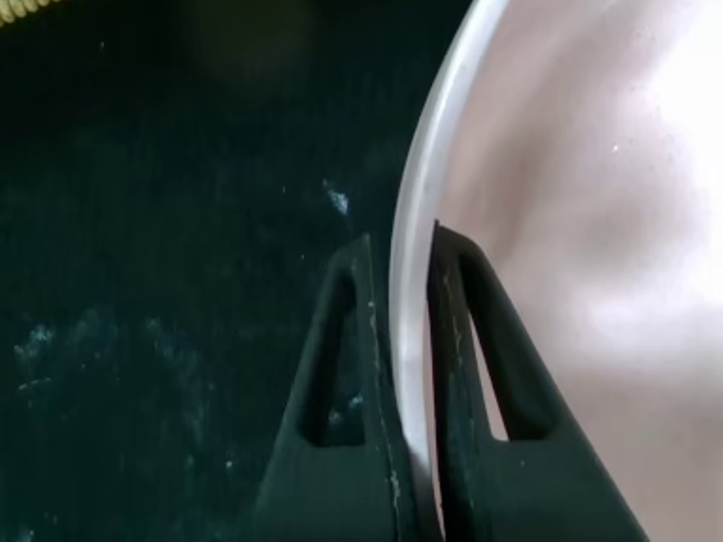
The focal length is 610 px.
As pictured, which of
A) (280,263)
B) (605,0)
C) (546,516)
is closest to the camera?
(546,516)

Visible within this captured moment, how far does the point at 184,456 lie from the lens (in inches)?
5.97

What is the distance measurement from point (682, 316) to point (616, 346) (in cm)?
1.7

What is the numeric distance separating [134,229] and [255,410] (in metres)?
0.05

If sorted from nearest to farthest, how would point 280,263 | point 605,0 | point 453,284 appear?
point 453,284, point 605,0, point 280,263

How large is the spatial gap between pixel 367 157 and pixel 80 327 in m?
0.08

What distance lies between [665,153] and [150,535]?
15.5 cm

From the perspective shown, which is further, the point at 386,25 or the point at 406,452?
the point at 386,25

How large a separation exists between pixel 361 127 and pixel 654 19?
63 mm

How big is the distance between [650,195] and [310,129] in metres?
0.08

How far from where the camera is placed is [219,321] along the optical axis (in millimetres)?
145

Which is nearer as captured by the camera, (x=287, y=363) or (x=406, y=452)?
(x=406, y=452)

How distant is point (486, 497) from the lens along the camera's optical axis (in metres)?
0.07

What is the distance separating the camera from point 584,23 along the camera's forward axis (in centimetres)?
11.8

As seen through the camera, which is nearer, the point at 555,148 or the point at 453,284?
the point at 453,284

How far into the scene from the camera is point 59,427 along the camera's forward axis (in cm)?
14.8

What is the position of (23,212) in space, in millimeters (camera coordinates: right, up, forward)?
(-77, 13, 136)

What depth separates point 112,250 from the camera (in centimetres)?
13.9

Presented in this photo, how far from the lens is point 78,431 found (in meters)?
0.15

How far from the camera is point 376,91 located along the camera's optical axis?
13.5 centimetres

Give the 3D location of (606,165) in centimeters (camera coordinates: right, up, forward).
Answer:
(5.3, 2.3, 13.2)

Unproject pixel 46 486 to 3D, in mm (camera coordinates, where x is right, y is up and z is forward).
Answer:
(-79, -54, 151)

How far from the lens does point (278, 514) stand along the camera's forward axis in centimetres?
6.8
